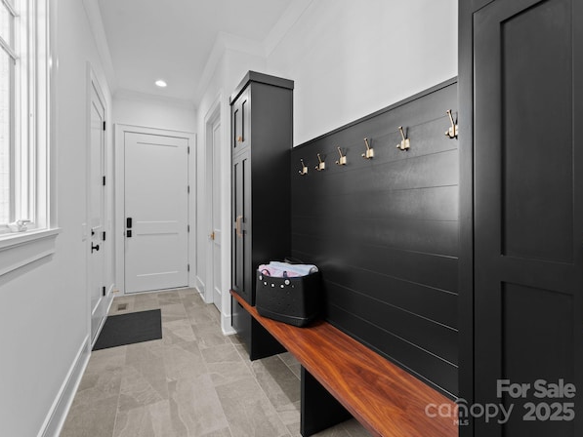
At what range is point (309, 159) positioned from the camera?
222cm

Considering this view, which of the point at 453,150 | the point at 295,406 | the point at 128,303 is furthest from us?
the point at 128,303

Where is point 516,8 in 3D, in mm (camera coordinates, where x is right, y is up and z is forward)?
(527, 494, 696)

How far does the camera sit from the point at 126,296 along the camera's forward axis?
160 inches

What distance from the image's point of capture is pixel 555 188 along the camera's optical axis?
64 centimetres

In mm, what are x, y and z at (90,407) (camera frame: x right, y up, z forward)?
(-1248, -1171, 1778)

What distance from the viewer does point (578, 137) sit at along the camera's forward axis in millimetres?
599

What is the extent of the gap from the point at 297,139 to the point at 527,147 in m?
1.96

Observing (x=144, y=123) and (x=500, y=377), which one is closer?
(x=500, y=377)

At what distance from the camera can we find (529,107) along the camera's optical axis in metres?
0.68

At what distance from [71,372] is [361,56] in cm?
271

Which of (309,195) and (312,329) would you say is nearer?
(312,329)

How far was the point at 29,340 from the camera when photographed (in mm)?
1269

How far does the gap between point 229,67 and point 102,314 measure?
9.60 ft

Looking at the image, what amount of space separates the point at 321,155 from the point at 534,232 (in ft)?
4.89

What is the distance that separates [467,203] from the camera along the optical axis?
794mm

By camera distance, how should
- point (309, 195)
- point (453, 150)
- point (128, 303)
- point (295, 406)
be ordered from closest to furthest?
1. point (453, 150)
2. point (295, 406)
3. point (309, 195)
4. point (128, 303)

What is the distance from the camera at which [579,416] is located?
23.4 inches

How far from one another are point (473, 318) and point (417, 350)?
641 millimetres

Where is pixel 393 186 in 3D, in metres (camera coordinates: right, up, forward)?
(0.51, 0.16, 1.47)

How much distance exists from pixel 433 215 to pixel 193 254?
3.91 m

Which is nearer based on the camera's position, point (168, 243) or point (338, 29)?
point (338, 29)

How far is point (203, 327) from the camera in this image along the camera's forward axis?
3017mm
